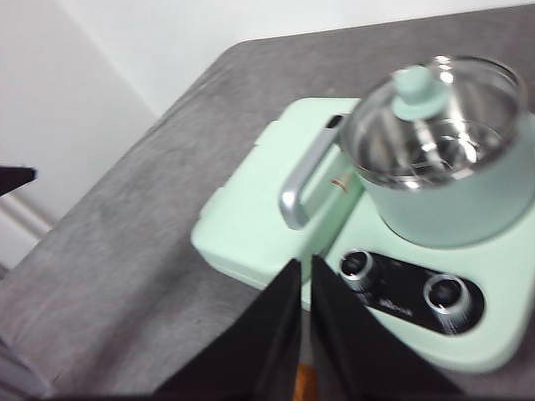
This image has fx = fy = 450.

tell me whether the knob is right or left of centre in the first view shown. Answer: right
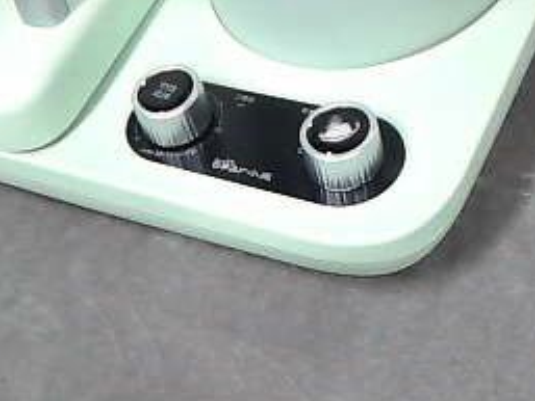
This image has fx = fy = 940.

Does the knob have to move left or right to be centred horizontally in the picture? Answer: right
